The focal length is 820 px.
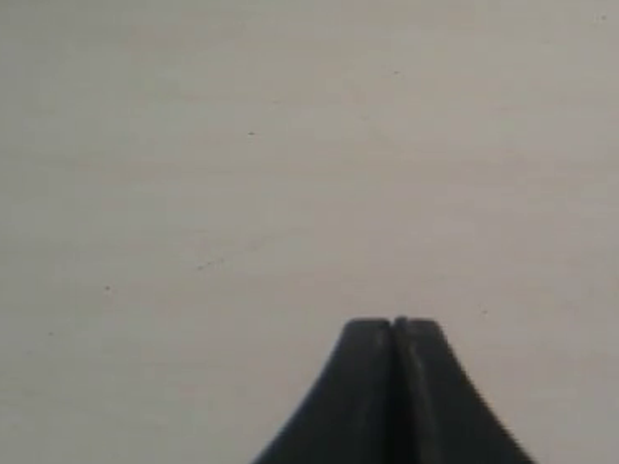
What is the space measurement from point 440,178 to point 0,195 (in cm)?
21.7

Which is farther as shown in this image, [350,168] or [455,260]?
[350,168]

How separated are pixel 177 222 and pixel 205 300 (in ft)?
0.18

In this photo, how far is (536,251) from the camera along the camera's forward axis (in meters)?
0.39

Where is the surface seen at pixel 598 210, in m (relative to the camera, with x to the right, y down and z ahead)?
(0.150, -0.011, 0.417)

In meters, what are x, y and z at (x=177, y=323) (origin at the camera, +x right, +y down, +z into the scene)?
(-0.054, 0.037, 0.353)

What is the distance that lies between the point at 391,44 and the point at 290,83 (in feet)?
0.29

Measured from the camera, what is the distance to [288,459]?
0.08 meters

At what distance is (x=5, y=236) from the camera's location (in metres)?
0.39

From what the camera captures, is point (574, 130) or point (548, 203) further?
point (574, 130)

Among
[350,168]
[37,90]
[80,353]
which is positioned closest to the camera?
[80,353]

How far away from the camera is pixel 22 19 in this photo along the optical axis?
1.794 ft

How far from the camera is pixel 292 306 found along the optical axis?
36.1cm

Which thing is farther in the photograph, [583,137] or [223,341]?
[583,137]

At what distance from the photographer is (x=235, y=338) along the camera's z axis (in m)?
0.35

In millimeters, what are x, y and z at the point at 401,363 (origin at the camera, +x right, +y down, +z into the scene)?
(11, 16, 101)

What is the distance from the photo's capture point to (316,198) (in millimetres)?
416

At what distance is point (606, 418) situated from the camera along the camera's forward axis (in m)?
0.32

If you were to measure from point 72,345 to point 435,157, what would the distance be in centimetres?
21.1

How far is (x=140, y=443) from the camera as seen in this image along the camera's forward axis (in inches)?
12.25

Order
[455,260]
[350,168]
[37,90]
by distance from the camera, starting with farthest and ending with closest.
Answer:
[37,90], [350,168], [455,260]

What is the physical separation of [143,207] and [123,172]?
31mm

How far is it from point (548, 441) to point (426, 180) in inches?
6.37
